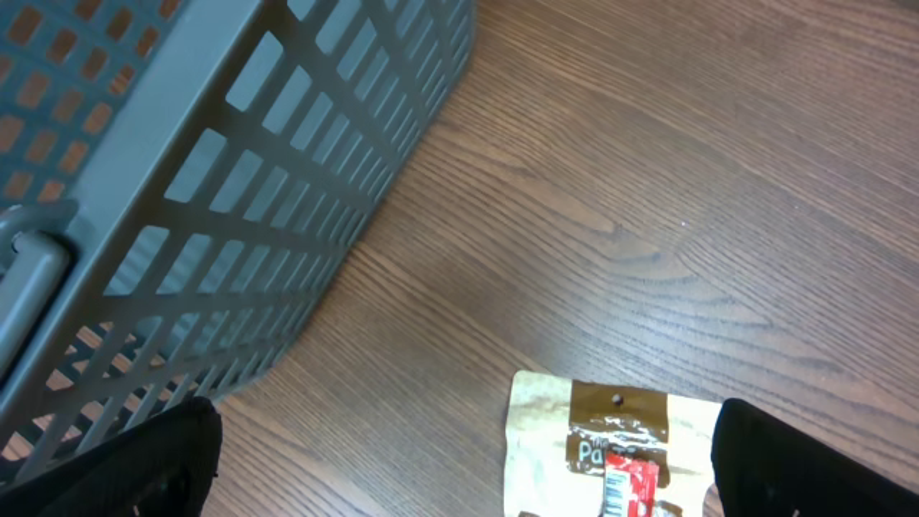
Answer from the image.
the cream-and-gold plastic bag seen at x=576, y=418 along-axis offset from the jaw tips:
18.2 cm.
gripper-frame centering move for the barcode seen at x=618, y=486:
10.6 cm to the right, 20.1 cm down.
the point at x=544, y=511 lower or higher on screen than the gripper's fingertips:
Lower.
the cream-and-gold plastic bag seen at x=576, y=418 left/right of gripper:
Right.
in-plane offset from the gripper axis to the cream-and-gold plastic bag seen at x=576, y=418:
8.4 cm to the right, 17.9 cm down.
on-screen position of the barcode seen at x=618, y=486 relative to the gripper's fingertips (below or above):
Below.
